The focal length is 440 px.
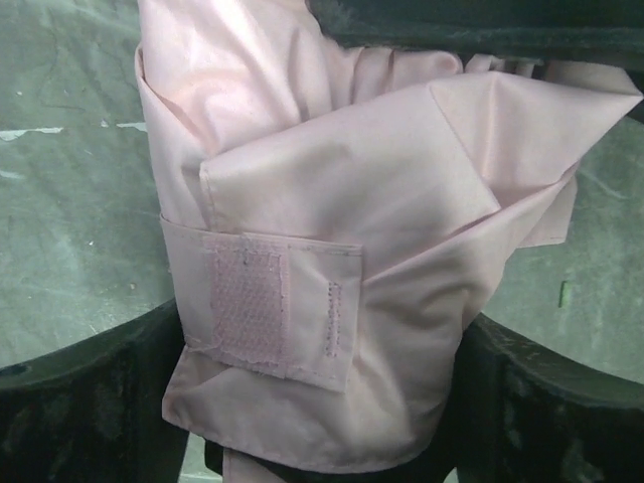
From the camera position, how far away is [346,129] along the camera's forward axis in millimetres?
81

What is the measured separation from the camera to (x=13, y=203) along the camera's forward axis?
0.138m

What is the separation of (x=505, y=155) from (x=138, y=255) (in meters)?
0.118

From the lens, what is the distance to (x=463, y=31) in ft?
0.295

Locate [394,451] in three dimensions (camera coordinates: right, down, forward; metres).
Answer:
(0.016, 0.046, 0.095)

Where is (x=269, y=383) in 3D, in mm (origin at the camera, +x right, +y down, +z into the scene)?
(-11, 30, 91)

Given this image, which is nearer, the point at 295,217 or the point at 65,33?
the point at 295,217

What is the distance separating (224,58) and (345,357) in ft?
0.214

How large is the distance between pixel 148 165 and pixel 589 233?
17.0 centimetres

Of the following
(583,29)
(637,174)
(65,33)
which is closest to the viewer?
(583,29)

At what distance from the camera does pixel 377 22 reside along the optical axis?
94 millimetres

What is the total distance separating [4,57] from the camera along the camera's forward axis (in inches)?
5.06

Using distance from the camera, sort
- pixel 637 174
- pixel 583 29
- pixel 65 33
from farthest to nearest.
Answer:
pixel 637 174, pixel 65 33, pixel 583 29

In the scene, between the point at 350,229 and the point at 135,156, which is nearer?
the point at 350,229

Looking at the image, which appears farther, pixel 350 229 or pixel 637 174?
pixel 637 174

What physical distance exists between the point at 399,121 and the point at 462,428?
0.230 feet

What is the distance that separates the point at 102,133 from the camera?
0.137 metres

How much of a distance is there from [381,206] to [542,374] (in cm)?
4.2

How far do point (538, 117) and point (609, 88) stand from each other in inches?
0.73

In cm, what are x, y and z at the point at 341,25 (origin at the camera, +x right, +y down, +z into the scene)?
(0.4, -4.7, 9.5)

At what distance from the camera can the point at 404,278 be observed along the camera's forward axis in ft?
0.277

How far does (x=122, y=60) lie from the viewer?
0.437ft

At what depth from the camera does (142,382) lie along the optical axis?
0.313ft
